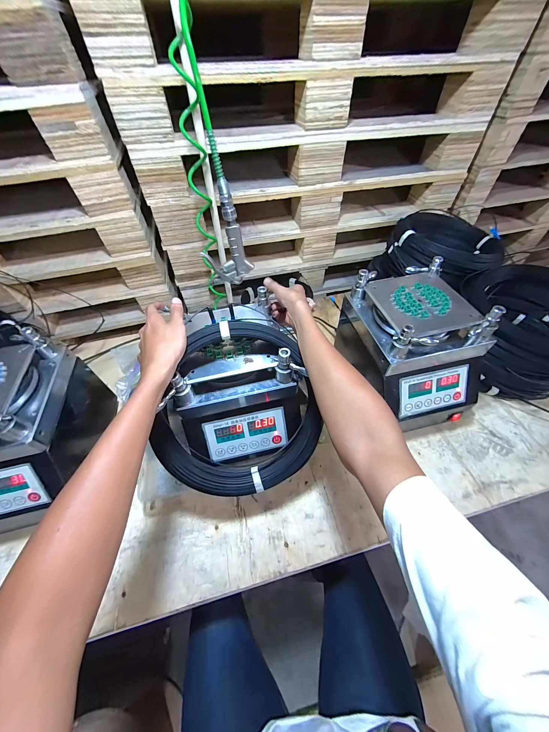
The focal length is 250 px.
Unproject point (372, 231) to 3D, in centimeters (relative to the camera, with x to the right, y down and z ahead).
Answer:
(40.7, -55.9, 105.8)

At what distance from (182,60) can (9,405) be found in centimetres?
73.4

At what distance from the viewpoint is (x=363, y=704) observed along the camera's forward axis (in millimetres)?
417

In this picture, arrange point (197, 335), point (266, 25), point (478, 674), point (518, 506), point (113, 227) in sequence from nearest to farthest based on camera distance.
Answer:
point (478, 674) → point (197, 335) → point (113, 227) → point (266, 25) → point (518, 506)

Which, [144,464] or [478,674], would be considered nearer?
[478,674]

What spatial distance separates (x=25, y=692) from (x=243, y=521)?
391mm

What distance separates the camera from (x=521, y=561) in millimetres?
1142

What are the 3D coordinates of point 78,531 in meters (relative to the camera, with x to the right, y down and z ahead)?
(-0.175, 0.147, 0.226)

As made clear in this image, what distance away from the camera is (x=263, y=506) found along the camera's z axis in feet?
1.777

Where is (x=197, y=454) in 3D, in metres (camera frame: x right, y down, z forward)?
(-0.143, 0.165, 0.474)

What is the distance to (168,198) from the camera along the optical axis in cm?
71.5

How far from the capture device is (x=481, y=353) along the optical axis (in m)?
0.499

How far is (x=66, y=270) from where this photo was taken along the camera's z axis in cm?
77.4

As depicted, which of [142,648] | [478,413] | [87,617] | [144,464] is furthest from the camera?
[142,648]

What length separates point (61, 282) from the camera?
3.035 feet

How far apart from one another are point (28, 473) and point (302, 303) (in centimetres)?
55.3

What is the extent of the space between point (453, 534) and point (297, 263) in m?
0.921

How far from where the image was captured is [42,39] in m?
0.493

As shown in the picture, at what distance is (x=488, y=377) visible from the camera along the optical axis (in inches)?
25.21

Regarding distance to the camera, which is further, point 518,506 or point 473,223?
point 518,506

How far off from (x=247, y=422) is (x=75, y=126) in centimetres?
78.5

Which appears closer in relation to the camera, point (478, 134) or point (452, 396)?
point (452, 396)

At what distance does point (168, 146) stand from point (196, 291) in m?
0.402
